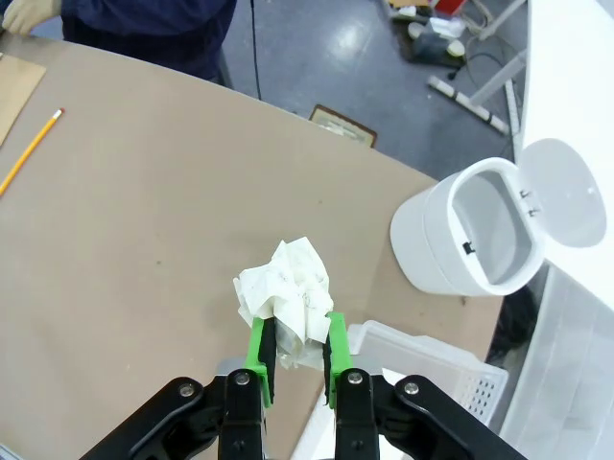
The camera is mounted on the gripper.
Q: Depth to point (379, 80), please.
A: 147.0 centimetres
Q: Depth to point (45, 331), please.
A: 33.8 centimetres
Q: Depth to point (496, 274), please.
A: 38.2 centimetres
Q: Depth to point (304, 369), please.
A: 39.3 centimetres
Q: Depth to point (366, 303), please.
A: 41.6 centimetres
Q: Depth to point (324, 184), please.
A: 42.5 centimetres
